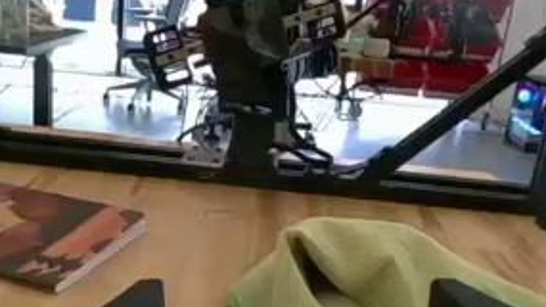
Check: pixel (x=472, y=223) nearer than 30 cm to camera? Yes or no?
No

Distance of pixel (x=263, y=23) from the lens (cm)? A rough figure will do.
Estimated at 57 cm.

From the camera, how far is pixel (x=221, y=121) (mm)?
It's roughly 768 mm from the lens.

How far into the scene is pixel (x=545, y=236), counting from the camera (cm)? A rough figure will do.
Around 68 cm.

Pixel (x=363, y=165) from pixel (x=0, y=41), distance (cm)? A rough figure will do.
212 cm

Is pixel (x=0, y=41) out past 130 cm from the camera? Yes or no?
Yes

